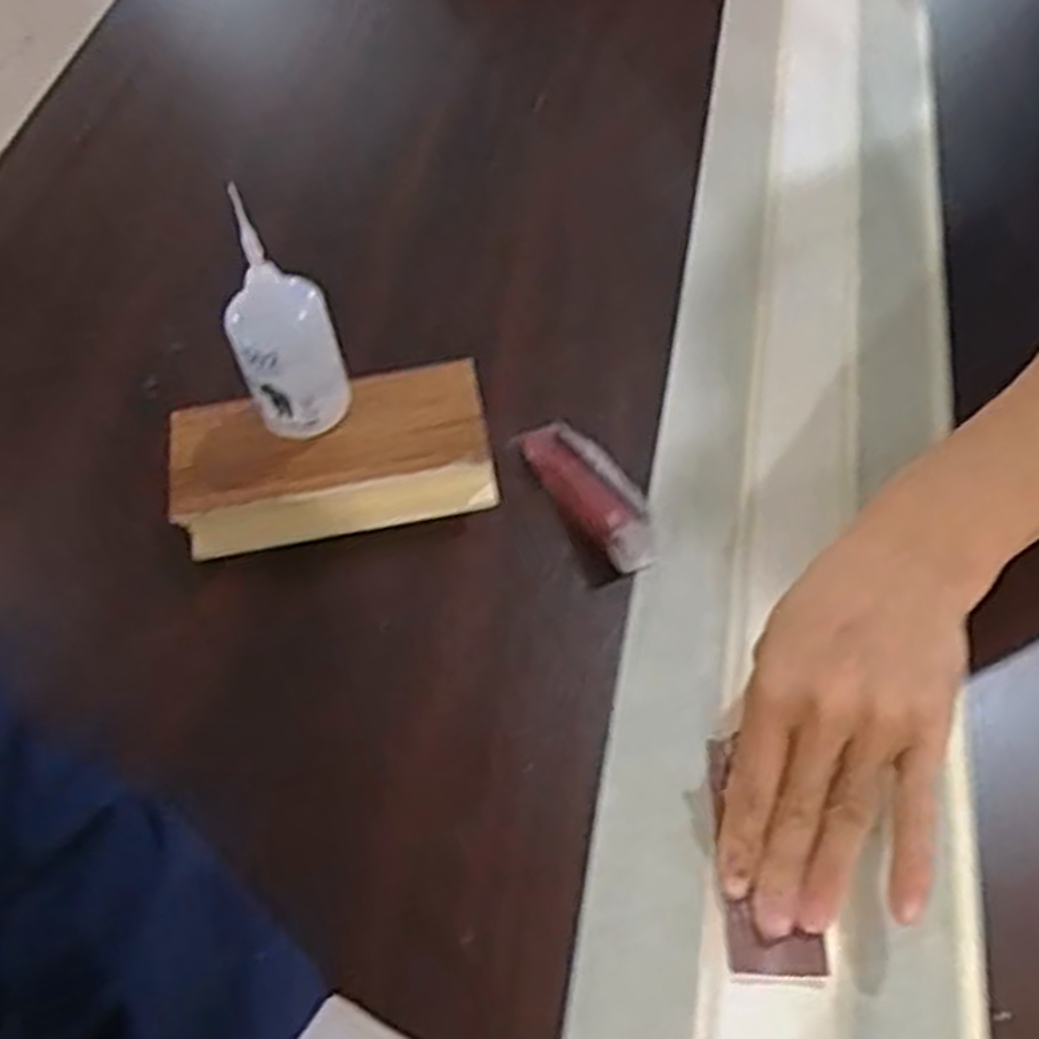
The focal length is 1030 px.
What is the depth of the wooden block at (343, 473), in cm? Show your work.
Opposite edges: (167, 492), (488, 434)
Real span ≈ 17.4 cm
Apparent span = √((488 − 167)² + (492 − 434)²) = 326 px
Distance = focal length × real span ÷ apparent span = 1030 × 17.4 ÷ 326 = 55.0 cm
